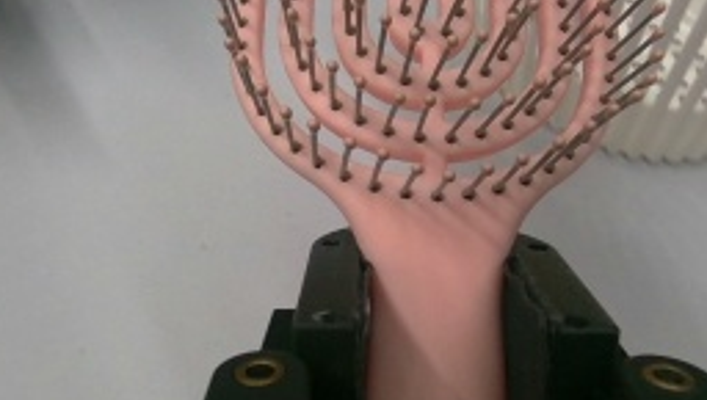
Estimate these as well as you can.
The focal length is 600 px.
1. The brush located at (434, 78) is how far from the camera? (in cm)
8.6 cm
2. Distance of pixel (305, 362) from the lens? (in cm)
7.2 cm
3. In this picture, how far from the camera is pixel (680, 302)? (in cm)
18.7 cm
